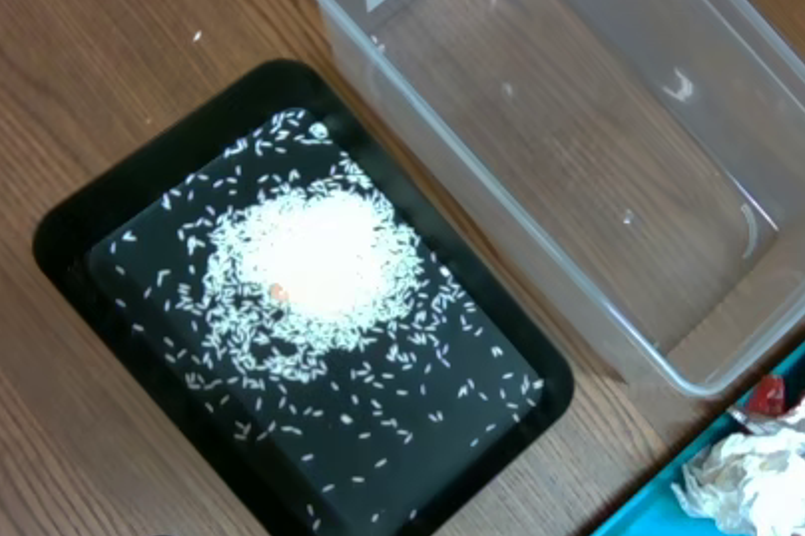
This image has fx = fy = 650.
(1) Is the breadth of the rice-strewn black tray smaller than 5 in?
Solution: no
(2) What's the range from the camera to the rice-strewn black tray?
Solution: 15.4 in
